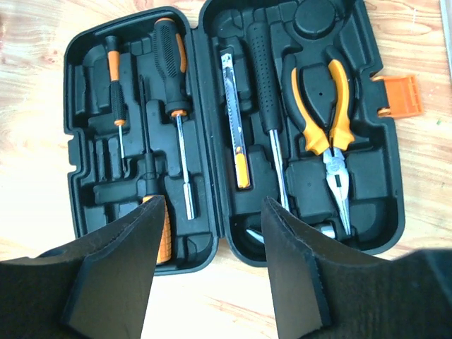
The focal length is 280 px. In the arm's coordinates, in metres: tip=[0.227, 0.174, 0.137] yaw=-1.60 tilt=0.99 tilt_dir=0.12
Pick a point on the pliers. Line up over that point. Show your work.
Pliers: pixel (341, 137)
Spot straight below the gripper: (239, 201)
Gap right in the image ≈ 0.086 m
Gap up in the image ≈ 0.054 m
Image right, in the arm's axes = (cos(yaw), sin(yaw)) = (cos(-1.60), sin(-1.60)) = (-0.029, -1.000)
Image up, in the arm's axes = (-sin(yaw), cos(yaw)) = (1.000, -0.029)
Move = gap right · image right + gap up · image up = 0.086 · (-0.029, -1.000) + 0.054 · (1.000, -0.029) = (0.052, -0.088) m
Target = tip + move = (0.227, 0.174) + (0.052, -0.088) = (0.279, 0.086) m
Distance to move = √(0.052² + (-0.088)²) = 0.102 m
Lined up already (within 0.02 m)? 0.102 ≥ 0.02, so no
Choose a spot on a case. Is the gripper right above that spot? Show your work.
Case: pixel (318, 31)
Spot straight below the gripper: (239, 201)
Gap right in the image ≈ 0.072 m
Gap up in the image ≈ 0.154 m
Image right, in the arm's axes = (cos(yaw), sin(yaw)) = (cos(-1.60), sin(-1.60)) = (-0.029, -1.000)
Image up, in the arm's axes = (-sin(yaw), cos(yaw)) = (1.000, -0.029)
Move = gap right · image right + gap up · image up = 0.072 · (-0.029, -1.000) + 0.154 · (1.000, -0.029) = (0.152, -0.076) m
Target = tip + move = (0.227, 0.174) + (0.152, -0.076) = (0.379, 0.098) m
Distance to move = √(0.152² + (-0.076)²) = 0.170 m
Lined up (within 0.02 m)? 0.170 ≥ 0.02, so no
